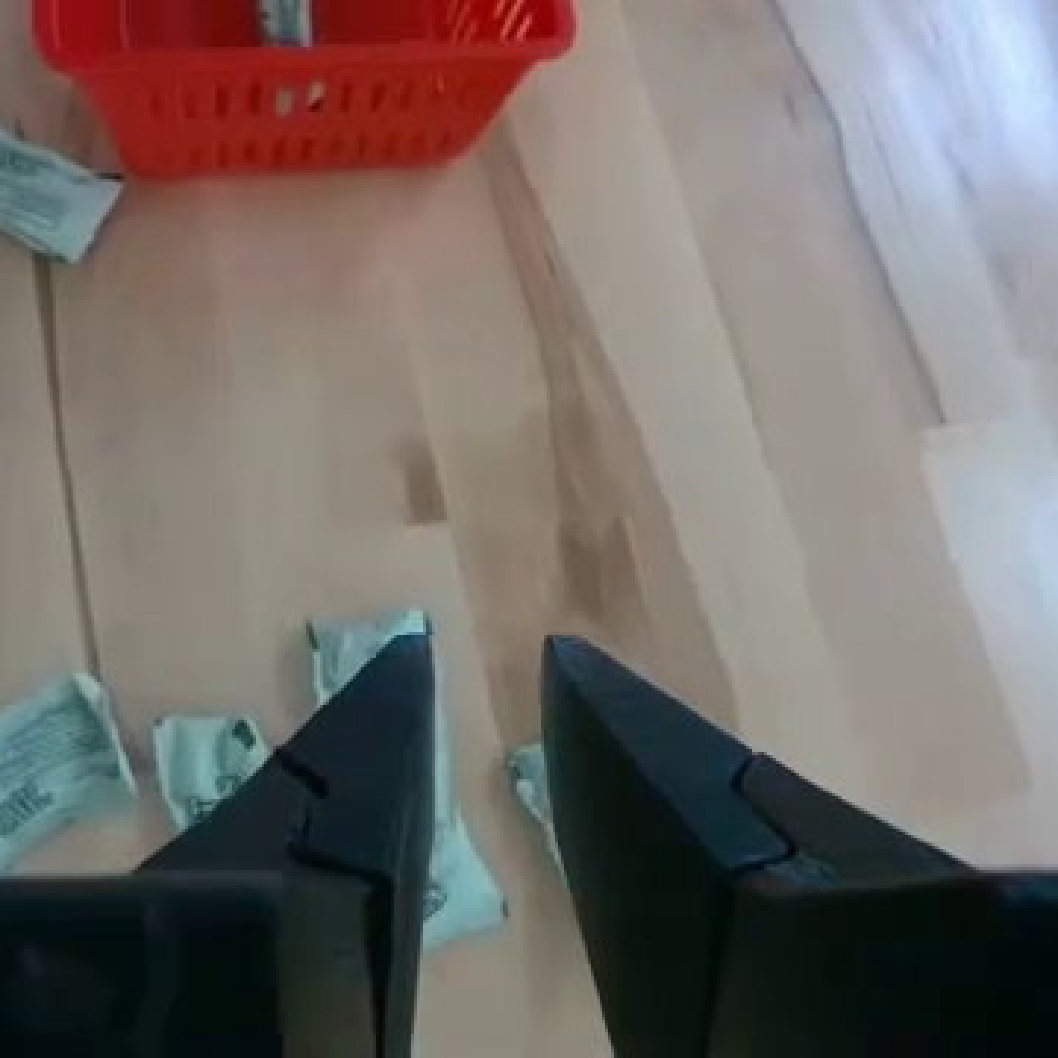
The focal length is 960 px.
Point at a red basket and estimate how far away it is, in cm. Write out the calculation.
Location: (224, 104)
Opposite edges: (83, 88), (512, 88)
Apparent span = 512 − 83 = 429 px
Actual span ≈ 9.4 cm
Depth = focal length × actual span ÷ apparent span = 960 × 9.4 ÷ 429 = 21.0 cm
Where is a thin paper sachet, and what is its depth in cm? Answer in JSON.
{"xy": [22, 774], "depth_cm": 19.8}
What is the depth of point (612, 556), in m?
0.236
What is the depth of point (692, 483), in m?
0.245
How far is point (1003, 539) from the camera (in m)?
0.253
